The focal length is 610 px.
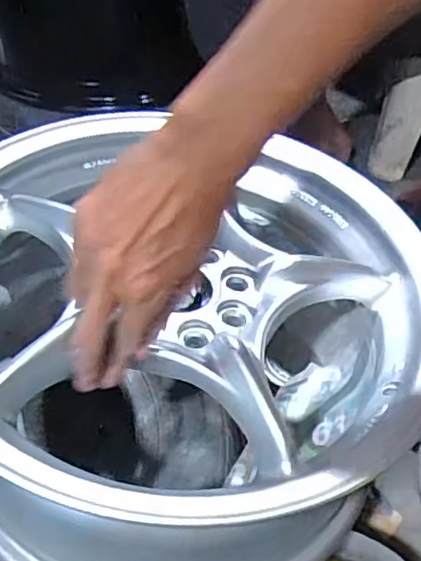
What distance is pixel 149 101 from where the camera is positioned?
0.973m

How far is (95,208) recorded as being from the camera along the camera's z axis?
36.2 centimetres

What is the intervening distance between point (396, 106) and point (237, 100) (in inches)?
29.45

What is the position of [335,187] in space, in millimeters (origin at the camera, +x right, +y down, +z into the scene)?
(115, -84, 578)

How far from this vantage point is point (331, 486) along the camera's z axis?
0.350m

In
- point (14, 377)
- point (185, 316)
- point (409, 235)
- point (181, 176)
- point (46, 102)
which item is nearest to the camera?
point (181, 176)

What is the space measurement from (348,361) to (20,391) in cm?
31.2

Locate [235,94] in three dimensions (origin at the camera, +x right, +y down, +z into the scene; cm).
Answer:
(1.3, -9.9, 33.8)

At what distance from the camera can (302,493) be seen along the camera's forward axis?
345 mm

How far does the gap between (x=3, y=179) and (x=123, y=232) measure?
224mm

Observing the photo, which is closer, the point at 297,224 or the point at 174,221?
the point at 174,221

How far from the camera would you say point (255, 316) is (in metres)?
0.473

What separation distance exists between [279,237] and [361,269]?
13.0cm

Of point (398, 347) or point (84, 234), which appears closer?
point (84, 234)

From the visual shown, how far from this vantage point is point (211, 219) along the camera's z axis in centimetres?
36.1

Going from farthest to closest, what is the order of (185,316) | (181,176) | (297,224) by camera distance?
(297,224)
(185,316)
(181,176)

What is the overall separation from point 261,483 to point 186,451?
0.186 m

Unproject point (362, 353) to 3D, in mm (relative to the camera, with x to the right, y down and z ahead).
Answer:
(132, 64, 531)

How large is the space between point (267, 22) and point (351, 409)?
0.298 meters

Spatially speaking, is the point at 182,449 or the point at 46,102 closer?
the point at 182,449

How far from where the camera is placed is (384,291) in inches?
20.36

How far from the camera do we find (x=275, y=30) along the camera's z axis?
0.322 meters

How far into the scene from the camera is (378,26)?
33.4cm
